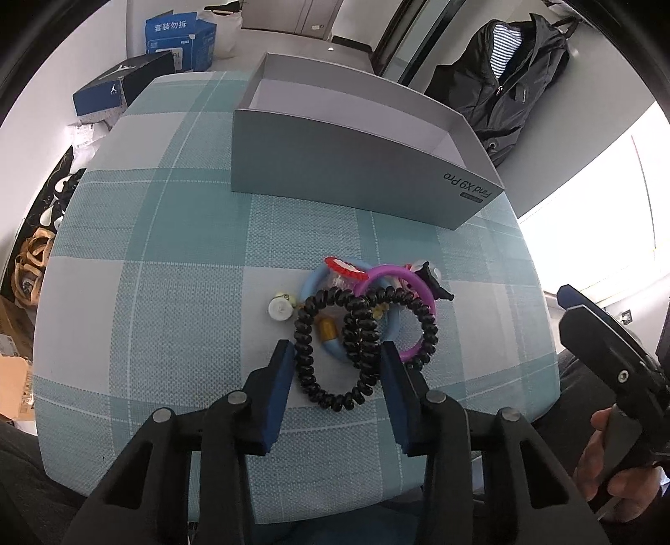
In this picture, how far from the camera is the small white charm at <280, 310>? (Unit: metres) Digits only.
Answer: 0.125
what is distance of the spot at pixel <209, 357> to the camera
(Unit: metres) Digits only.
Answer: 0.113
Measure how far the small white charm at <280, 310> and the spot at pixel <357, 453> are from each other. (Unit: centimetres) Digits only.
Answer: 8.8
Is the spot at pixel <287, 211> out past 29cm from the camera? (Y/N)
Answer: N.
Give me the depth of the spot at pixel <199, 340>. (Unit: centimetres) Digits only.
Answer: 11.4
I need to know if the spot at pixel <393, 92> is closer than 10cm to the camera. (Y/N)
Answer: N.
